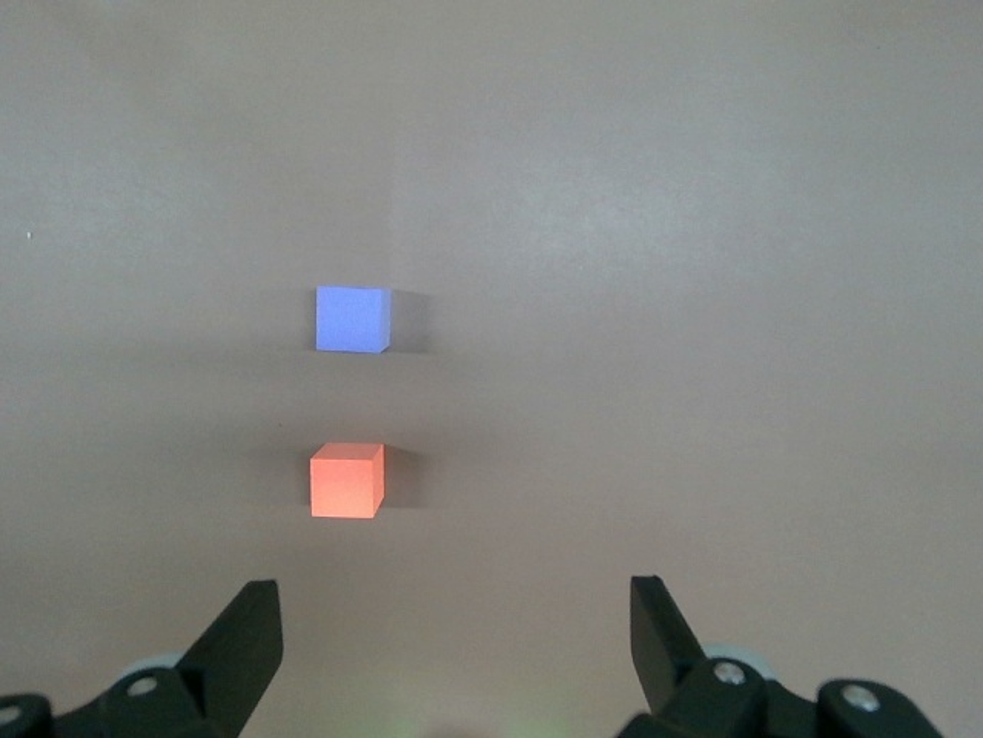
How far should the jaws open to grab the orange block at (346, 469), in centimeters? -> 7.1 cm, roughly.
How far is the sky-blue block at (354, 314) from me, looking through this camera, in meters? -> It's 0.560 m away.
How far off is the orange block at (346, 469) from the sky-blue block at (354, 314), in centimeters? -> It comes to 15.2 cm.
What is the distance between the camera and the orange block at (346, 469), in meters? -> The camera is 0.583 m from the orange block at (346, 469).
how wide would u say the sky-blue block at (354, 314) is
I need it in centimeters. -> The sky-blue block at (354, 314): about 6.7 cm.
